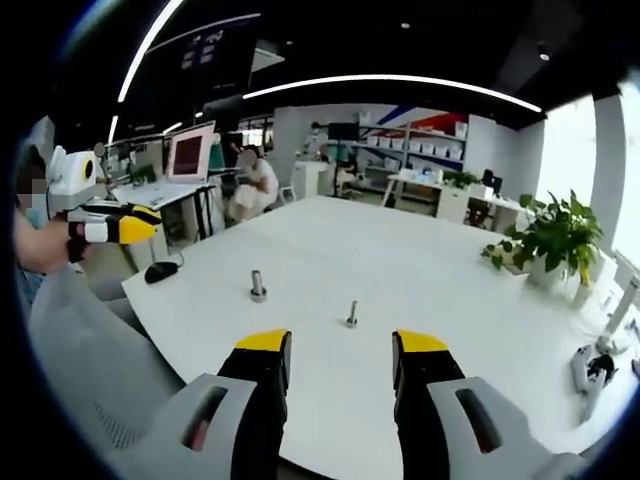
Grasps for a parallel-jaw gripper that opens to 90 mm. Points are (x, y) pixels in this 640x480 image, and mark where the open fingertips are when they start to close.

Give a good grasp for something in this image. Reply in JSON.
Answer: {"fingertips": [[244, 287], [269, 280]]}

